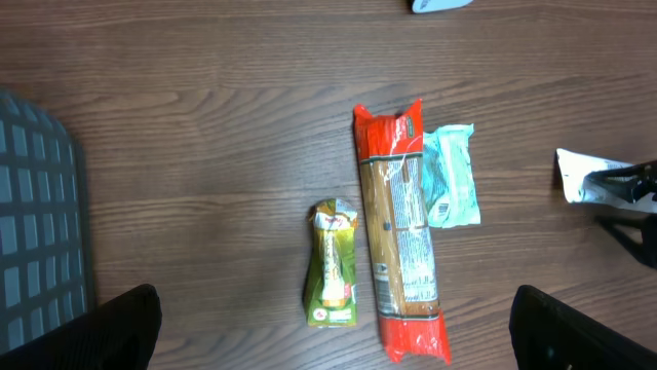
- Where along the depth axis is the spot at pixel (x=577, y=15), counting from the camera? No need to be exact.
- 0.47 m
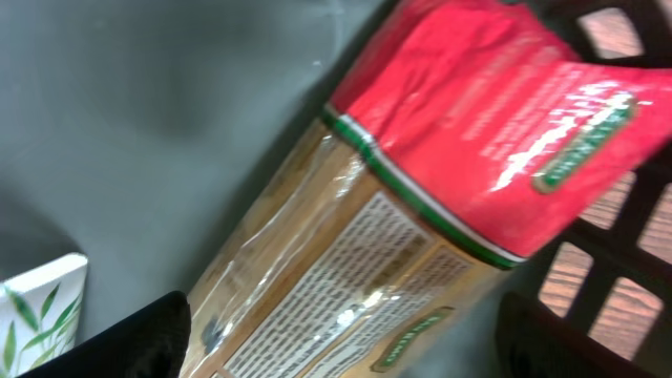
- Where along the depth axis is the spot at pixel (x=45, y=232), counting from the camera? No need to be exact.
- 0.14 m
